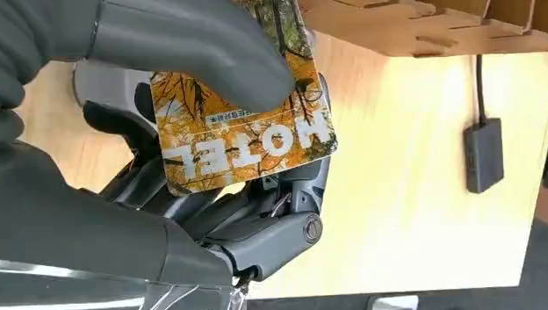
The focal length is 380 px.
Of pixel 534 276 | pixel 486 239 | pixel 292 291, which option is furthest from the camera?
pixel 534 276

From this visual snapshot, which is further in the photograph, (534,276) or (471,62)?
(534,276)

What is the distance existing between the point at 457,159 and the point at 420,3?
0.822 ft

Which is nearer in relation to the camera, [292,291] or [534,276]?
[292,291]

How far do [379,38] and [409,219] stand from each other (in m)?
0.181

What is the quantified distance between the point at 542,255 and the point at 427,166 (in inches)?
105.57

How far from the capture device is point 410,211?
0.355 meters

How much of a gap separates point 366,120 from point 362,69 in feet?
0.138

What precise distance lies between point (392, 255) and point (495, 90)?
0.223 meters

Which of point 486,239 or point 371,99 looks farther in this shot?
point 486,239

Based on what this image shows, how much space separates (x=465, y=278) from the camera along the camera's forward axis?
420mm

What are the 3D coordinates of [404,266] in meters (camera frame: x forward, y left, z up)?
(0.357, -0.123, -0.105)

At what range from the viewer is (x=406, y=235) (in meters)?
0.354

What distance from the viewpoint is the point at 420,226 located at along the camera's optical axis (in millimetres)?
365

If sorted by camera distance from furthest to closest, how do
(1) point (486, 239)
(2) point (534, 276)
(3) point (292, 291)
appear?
(2) point (534, 276), (1) point (486, 239), (3) point (292, 291)

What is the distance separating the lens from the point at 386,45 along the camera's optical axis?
270 mm

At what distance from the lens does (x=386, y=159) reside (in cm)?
33.1

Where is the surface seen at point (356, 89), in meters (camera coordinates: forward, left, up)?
(0.303, -0.067, 0.053)

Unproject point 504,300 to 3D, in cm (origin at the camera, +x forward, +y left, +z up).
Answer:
(220.6, -135.9, -85.9)

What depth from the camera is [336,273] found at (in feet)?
1.018

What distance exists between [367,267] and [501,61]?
10.88 inches

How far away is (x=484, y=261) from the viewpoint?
1.435 ft

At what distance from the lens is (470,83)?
385mm
